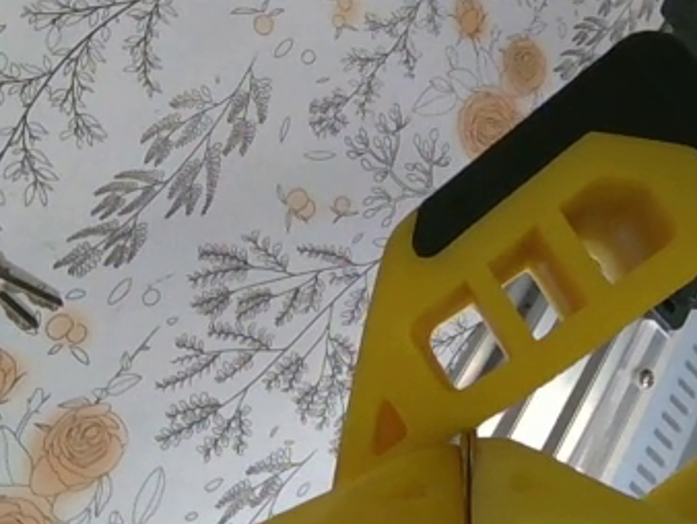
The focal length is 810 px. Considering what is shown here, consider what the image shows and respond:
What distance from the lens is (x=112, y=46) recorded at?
30.6 centimetres

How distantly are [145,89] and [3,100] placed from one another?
48mm

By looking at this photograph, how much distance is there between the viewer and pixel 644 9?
43.5 cm

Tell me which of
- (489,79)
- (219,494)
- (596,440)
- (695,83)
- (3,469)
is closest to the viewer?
(695,83)

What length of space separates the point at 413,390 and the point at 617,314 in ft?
0.085

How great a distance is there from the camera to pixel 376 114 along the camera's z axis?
355 mm

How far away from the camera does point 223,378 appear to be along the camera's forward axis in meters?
0.323

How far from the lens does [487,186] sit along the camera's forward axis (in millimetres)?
93

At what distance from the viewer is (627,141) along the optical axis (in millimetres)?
87

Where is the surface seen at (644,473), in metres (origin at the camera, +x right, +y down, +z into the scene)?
(0.159, 0.113, 0.423)

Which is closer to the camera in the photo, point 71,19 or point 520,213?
point 520,213

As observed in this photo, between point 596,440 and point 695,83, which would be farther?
point 596,440

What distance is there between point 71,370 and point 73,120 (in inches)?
3.48

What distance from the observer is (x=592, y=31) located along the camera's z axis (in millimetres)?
415

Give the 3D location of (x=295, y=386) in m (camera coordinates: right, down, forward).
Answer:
(-0.020, 0.050, 0.336)

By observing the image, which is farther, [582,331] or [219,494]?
[219,494]

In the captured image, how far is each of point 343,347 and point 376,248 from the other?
0.045m

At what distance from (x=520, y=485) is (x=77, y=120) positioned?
0.849ft

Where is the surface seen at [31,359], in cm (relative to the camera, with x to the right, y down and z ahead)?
(-10.7, 3.3, 29.4)

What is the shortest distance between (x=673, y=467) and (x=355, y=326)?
21.2 centimetres

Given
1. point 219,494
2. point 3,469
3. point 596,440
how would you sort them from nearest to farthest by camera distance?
point 3,469 < point 219,494 < point 596,440

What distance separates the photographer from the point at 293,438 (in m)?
0.336

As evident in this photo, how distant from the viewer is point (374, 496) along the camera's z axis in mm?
80
